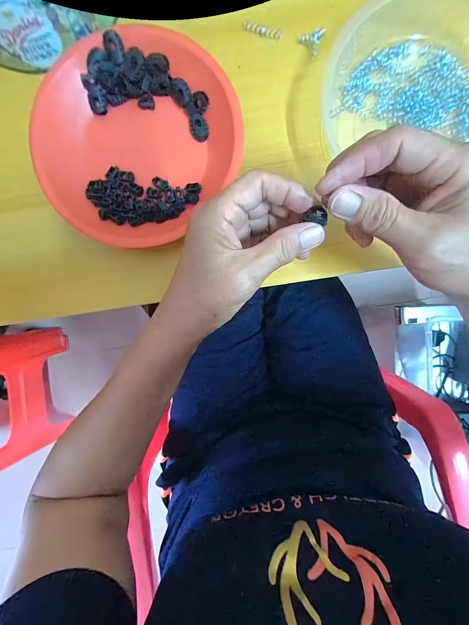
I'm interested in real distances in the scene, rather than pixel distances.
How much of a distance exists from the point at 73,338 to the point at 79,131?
72.9 cm

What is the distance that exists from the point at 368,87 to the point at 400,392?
37.8 cm

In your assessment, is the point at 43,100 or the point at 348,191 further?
the point at 43,100

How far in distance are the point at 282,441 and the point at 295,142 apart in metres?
0.36

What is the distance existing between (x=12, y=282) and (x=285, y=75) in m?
0.38

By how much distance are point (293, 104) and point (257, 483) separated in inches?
16.67

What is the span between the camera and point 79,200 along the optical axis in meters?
0.26

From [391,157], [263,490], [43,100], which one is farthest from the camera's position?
[263,490]

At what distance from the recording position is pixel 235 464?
1.125 ft

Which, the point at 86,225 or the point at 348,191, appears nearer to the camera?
the point at 348,191

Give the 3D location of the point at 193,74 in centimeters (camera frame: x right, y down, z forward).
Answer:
(-3.8, -22.3, 24.6)

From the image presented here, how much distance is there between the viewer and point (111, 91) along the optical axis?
25.3 cm

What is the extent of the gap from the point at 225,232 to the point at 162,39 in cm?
22.2

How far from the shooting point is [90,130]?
0.863 feet

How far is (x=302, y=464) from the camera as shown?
12.92 inches

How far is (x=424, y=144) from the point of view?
0.14 m

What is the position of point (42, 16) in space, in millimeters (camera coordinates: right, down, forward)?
(-165, -253, 224)

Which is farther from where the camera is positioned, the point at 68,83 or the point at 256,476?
the point at 256,476

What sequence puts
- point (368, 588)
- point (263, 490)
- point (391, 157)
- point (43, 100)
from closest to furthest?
1. point (391, 157)
2. point (368, 588)
3. point (43, 100)
4. point (263, 490)

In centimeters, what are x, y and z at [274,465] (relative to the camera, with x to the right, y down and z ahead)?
(5.1, 19.7, 33.3)

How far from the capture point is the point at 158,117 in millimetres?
266

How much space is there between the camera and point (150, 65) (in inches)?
9.64

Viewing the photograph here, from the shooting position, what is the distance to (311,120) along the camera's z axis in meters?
0.26
